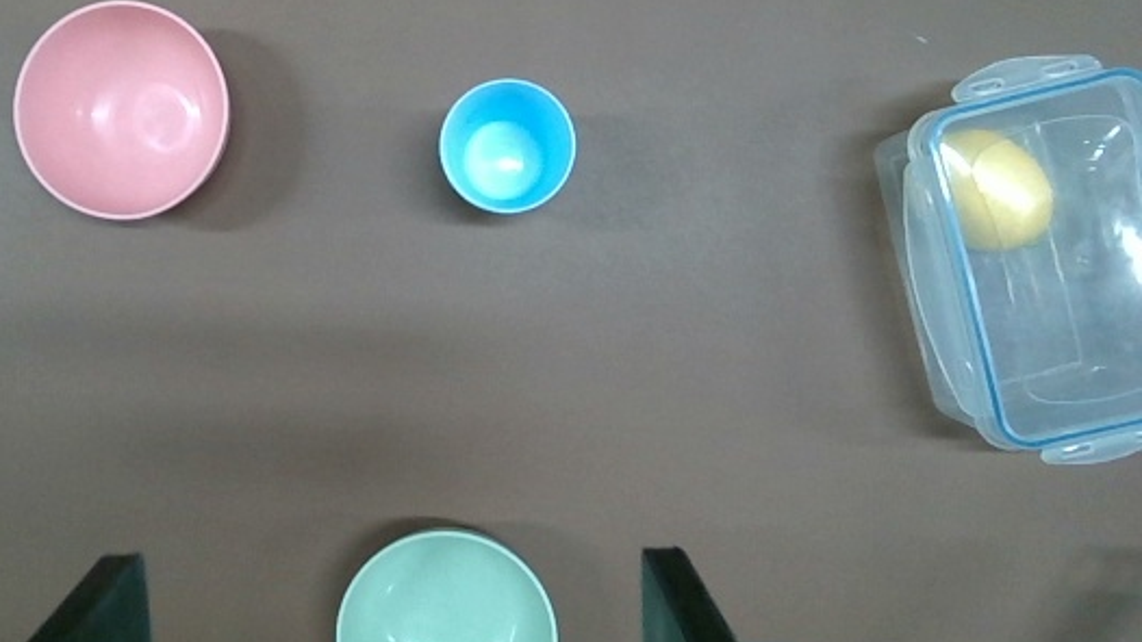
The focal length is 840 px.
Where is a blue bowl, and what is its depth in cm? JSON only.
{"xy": [506, 148], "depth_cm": 54.8}
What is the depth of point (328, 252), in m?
0.562
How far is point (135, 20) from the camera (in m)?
0.533
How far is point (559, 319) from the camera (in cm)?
55.5
